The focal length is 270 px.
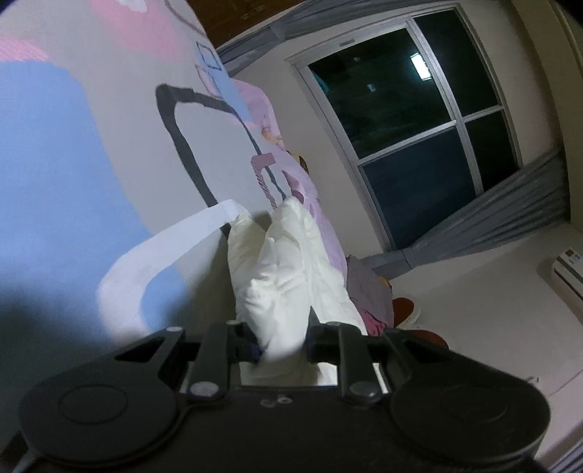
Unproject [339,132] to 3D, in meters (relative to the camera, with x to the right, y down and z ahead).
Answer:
(0.354, -0.778, 1.734)

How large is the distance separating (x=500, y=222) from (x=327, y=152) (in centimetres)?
150.7

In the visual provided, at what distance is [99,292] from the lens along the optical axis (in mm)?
125

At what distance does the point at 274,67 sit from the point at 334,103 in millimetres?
485

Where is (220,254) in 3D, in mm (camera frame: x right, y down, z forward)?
(-64, 9, 255)

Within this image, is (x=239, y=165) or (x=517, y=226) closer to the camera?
(x=239, y=165)

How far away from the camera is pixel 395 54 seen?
1.429m

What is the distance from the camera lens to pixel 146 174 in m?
0.195

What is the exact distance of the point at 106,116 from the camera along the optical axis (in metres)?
0.164

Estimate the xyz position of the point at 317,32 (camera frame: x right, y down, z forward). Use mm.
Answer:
(202, -1421, 1385)

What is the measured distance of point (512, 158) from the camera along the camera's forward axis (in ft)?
5.103

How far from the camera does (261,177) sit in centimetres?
44.9

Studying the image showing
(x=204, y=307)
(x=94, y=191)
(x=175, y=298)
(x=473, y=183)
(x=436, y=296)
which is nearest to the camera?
(x=94, y=191)

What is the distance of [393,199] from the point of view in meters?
1.889

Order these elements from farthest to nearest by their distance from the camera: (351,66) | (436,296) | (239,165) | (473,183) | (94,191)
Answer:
(436,296), (473,183), (351,66), (239,165), (94,191)

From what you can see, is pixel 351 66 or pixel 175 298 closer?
pixel 175 298

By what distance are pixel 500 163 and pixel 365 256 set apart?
1.403 m

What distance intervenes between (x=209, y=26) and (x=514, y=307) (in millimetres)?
2902

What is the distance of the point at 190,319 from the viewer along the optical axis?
0.606ft

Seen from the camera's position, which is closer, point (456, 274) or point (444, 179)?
point (444, 179)

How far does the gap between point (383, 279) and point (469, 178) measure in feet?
3.485

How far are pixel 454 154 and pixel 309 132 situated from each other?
110.8 cm

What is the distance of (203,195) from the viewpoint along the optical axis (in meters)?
0.266
